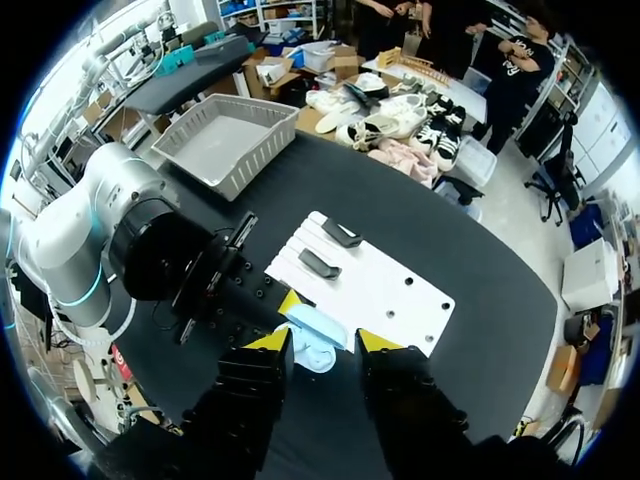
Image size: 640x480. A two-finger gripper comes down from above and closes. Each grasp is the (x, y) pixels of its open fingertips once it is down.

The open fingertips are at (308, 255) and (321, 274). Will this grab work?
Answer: No

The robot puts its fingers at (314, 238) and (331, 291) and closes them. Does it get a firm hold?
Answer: No

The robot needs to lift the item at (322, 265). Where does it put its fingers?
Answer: [[311, 279], [327, 257]]

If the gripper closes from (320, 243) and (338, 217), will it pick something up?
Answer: Yes

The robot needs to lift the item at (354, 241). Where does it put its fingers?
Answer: [[333, 248], [347, 228]]

